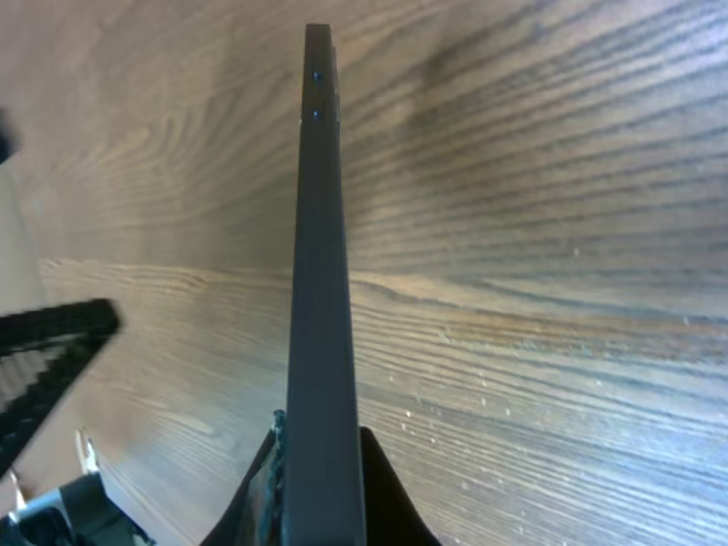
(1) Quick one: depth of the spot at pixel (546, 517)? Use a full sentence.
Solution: The spot at pixel (546, 517) has a depth from the camera of 24.6 cm.
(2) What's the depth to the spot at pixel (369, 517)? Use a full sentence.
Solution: The estimated depth of the spot at pixel (369, 517) from the camera is 6.2 cm.
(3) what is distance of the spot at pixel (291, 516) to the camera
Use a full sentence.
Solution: The camera sees the spot at pixel (291, 516) at a depth of 6.0 cm.
